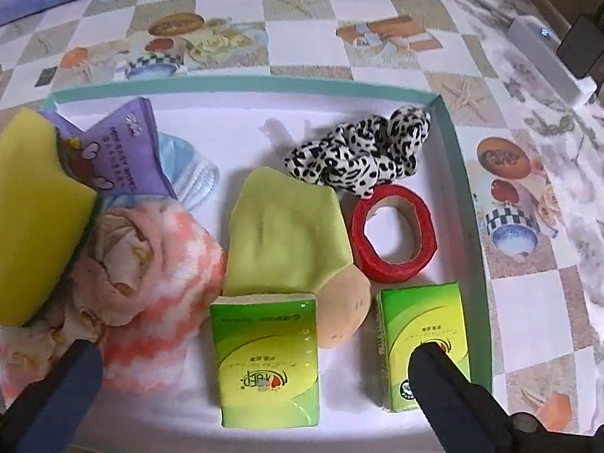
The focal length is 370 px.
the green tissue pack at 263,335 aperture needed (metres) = 0.04
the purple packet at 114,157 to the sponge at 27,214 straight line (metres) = 0.07
